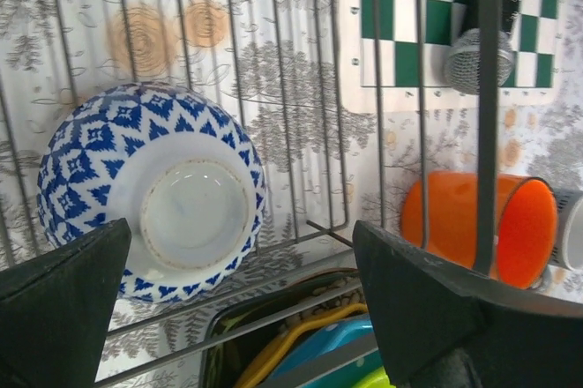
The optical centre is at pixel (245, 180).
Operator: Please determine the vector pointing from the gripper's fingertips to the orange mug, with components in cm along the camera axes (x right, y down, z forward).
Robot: 23.1, -0.2, 15.8
